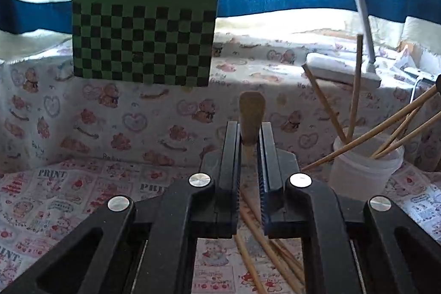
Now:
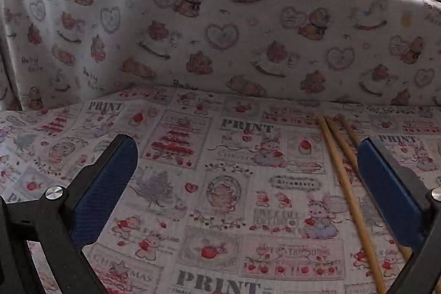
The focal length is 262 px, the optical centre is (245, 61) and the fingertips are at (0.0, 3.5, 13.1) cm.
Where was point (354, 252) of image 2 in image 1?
[242, 274]
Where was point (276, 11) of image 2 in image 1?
[173, 103]
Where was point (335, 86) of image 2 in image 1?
[227, 155]
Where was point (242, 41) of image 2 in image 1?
[150, 126]
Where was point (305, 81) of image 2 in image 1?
[203, 152]
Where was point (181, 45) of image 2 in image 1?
[106, 128]
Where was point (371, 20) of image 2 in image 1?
[251, 104]
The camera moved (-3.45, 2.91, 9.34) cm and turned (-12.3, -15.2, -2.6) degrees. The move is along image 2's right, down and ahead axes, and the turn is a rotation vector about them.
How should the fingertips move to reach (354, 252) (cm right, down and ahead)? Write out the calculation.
Match in image 1: (242, 274)
Lens distortion: too large to triangulate
Depth ≈ 14.3 cm
Right of the camera ≈ 8.1 cm
Down from the camera ≈ 14.0 cm
Offset = (right, down, depth) − fingertips = (8.1, 14.0, 14.3) − (0.0, 3.5, 13.1) = (8.1, 10.5, 1.2) cm
Would the fingertips close on that exact spot? no
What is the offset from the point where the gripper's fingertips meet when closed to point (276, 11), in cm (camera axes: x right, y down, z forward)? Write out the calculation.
Match in image 1: (173, 103)
Lens distortion: too large to triangulate
Depth ≈ 25.8 cm
Right of the camera ≈ 3.1 cm
Down from the camera ≈ -5.1 cm
Offset = (right, down, depth) − fingertips = (3.1, -5.1, 25.8) − (0.0, 3.5, 13.1) = (3.1, -8.6, 12.7) cm
Would the fingertips close on that exact spot? no
